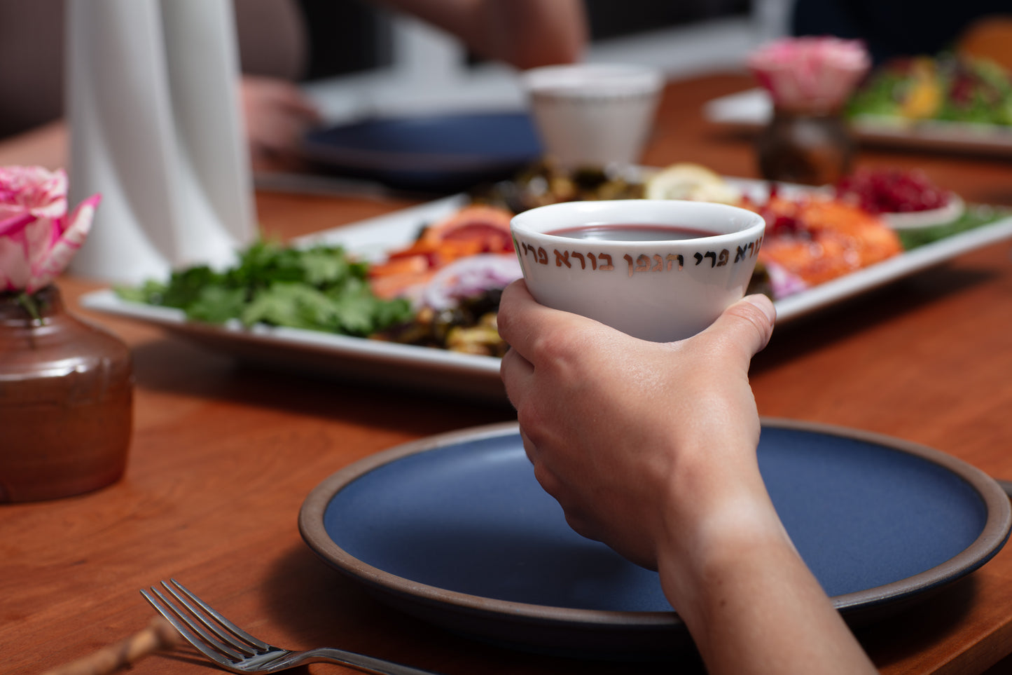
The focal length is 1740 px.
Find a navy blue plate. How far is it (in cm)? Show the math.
Location: (428, 149)
Endpoints: (305, 153), (539, 145)
Size in the image = √((539 - 305)² + (153 - 145)²) = 234 px
Real size ≈ 18.9 cm
Depth = focal length · real size / size in the image = 1740 · 18.9 / 234 = 140.5 cm
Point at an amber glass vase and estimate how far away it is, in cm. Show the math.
Location: (805, 147)
Endpoints: (756, 147), (853, 147)
Size in the image = 853 - 756 = 97 px
Real size ≈ 7.0 cm
Depth = focal length · real size / size in the image = 1740 · 7.0 / 97 = 125.6 cm
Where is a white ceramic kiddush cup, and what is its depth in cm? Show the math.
Location: (641, 267)
Endpoints: (517, 256), (754, 265)
Size in the image = √((754 - 517)² + (265 - 256)²) = 237 px
Real size ≈ 7.9 cm
Depth = focal length · real size / size in the image = 1740 · 7.9 / 237 = 58.0 cm
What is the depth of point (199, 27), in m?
1.03
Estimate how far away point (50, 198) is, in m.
0.67
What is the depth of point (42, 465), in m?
0.70
